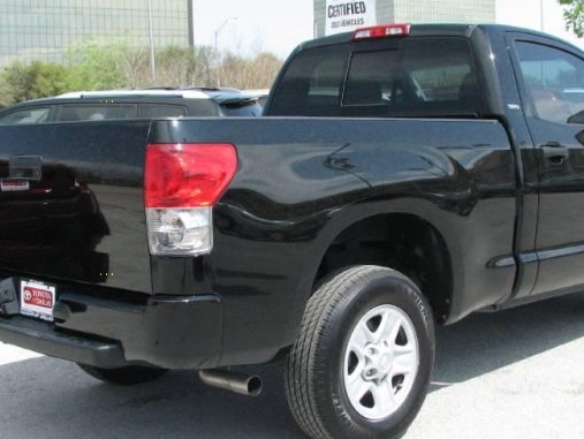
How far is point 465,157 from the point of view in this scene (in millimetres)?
4406

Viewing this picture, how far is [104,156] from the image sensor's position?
141 inches

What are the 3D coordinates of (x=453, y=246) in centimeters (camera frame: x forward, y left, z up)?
(432, -79, -13)

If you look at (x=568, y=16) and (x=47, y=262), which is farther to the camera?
(x=568, y=16)

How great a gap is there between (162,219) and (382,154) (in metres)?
1.14

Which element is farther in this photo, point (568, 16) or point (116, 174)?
point (568, 16)

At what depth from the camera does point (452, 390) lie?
16.1ft

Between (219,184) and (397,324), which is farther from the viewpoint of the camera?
(397,324)

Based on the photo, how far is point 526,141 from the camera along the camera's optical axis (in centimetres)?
478

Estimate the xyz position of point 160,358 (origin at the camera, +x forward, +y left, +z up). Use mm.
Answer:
(3420, 503, -535)

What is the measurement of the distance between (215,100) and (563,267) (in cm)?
459

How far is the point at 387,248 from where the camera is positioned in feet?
14.9

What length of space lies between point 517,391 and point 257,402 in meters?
1.43

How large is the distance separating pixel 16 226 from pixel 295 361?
1392 mm

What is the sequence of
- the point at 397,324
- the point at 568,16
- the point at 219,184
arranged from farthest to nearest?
the point at 568,16 → the point at 397,324 → the point at 219,184

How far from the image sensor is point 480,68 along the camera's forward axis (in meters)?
4.77

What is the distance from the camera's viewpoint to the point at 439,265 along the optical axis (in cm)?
439

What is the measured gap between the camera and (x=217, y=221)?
3412mm

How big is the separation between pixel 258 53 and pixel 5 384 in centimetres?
4984

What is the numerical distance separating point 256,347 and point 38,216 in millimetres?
1139

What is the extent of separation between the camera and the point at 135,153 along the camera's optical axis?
11.4 ft

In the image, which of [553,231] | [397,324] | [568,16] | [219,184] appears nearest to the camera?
[219,184]

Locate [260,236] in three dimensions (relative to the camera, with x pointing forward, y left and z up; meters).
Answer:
(3.53, 0.12, -0.07)
